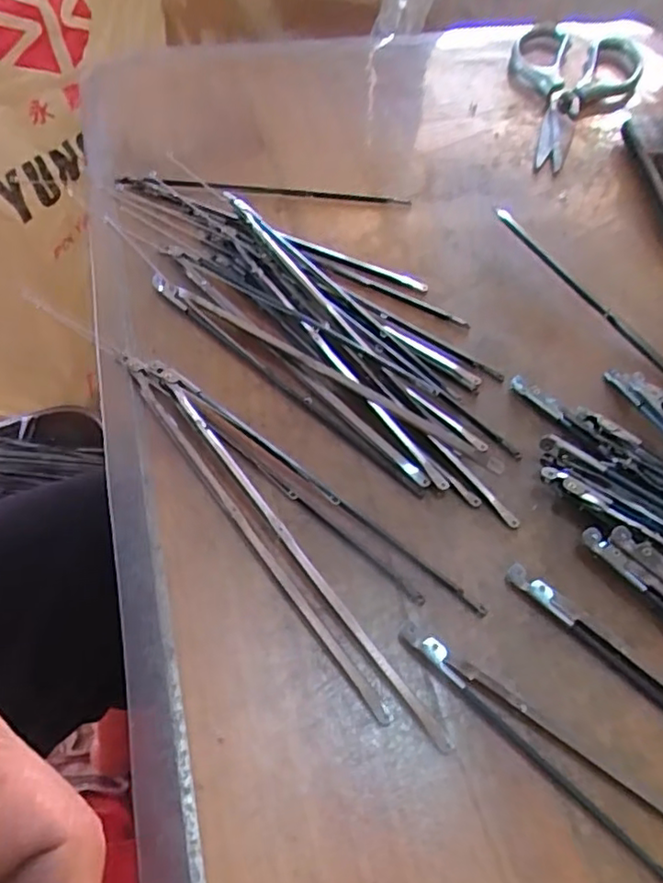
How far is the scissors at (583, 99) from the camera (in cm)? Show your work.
Edge pixels: (554, 25), (555, 175)
True size across the view ≈ 10.8 cm
Size in the image = √((555 − 554)² + (175 − 25)²) = 150 px
Focal length ≈ 630 px
Depth = focal length × true size ÷ size in the image = 630 × 10.8 ÷ 150 = 45.4 cm
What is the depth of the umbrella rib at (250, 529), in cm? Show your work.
Edge pixels: (127, 357), (385, 724)
True size across the view ≈ 17.3 cm
Size in the image = √((385 − 127)² + (724 − 357)²) = 449 px
Depth = focal length × true size ÷ size in the image = 630 × 17.3 ÷ 449 = 24.3 cm
